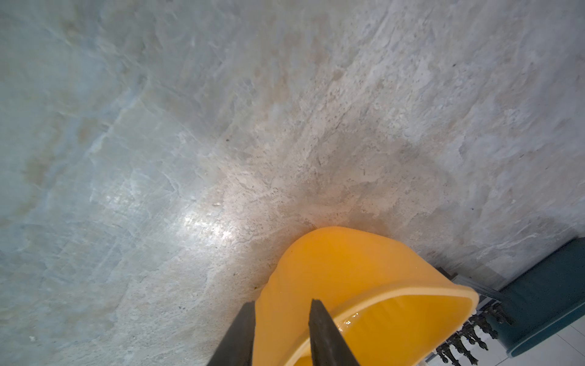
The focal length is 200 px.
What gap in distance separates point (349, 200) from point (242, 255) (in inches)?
3.52

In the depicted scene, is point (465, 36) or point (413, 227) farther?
point (413, 227)

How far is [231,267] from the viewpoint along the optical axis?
0.15 meters

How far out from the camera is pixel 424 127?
14.2 cm

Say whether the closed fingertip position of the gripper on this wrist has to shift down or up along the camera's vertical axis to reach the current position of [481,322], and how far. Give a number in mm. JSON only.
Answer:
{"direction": "down", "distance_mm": 153}

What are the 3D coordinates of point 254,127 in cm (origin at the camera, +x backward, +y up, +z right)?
(-10.9, 3.3, -1.5)

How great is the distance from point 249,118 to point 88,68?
0.07m

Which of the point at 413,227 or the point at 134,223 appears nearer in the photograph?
the point at 134,223

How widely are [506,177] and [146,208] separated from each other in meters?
0.31

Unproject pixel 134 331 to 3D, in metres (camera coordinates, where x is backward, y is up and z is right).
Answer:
(-0.158, -0.098, -0.114)

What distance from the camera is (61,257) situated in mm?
113

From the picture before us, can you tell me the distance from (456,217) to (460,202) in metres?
0.02

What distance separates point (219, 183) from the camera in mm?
118

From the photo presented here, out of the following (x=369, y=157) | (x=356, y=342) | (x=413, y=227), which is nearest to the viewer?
(x=369, y=157)

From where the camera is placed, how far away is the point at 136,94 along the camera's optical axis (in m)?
0.09

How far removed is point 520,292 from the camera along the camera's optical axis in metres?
0.36

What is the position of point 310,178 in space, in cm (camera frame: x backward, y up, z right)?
(-13.5, 1.0, 1.9)

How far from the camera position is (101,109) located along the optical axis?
0.09 metres

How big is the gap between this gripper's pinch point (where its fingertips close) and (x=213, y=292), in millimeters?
88

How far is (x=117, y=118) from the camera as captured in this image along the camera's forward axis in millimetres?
90

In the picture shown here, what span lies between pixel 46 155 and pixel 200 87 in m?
0.07

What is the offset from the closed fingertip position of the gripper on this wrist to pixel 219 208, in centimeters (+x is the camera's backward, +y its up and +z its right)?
(-3.2, 4.3, -3.8)

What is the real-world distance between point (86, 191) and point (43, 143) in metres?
0.02

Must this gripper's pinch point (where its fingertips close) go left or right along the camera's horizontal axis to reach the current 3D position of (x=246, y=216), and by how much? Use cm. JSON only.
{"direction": "left", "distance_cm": 2.3}

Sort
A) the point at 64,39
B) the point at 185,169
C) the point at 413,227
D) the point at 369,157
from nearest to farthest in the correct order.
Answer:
the point at 64,39, the point at 185,169, the point at 369,157, the point at 413,227

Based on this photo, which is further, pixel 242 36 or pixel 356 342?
pixel 356 342

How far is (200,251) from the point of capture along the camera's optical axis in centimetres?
13.8
